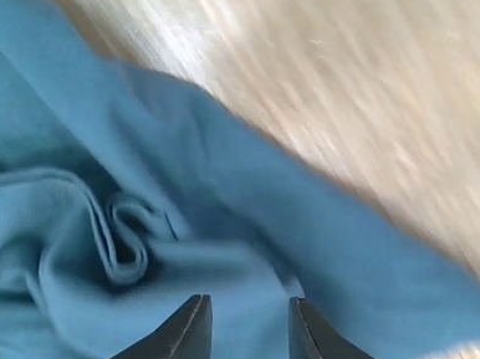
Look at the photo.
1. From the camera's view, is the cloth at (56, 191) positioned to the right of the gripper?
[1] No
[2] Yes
[1] No
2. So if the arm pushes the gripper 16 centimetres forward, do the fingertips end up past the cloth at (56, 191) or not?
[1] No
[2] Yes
[2] Yes
